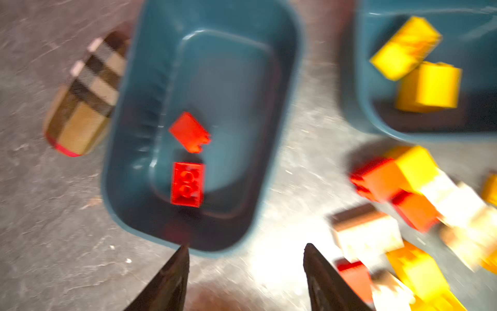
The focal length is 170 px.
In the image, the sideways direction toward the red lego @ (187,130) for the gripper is left.
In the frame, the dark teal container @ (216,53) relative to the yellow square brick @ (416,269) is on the left.
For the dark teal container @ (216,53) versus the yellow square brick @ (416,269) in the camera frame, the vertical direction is up.
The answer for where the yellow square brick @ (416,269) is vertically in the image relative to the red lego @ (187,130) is down.
